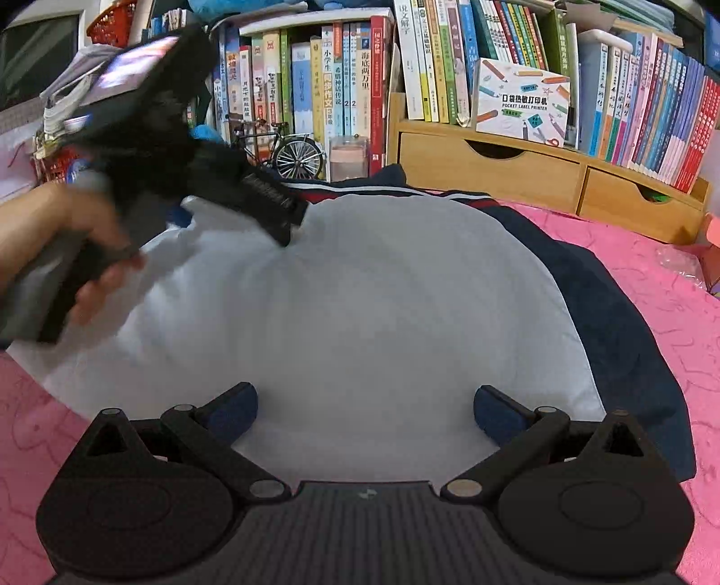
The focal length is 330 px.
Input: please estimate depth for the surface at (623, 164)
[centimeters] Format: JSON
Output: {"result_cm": 32.8}
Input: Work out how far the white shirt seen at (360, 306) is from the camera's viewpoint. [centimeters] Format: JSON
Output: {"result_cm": 17.6}
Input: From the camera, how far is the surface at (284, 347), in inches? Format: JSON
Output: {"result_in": 6.3}
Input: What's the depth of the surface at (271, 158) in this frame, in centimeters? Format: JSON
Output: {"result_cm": 41.6}
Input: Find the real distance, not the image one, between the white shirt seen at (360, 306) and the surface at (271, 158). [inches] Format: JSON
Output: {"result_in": 13.4}
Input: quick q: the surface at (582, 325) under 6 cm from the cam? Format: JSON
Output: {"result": false}
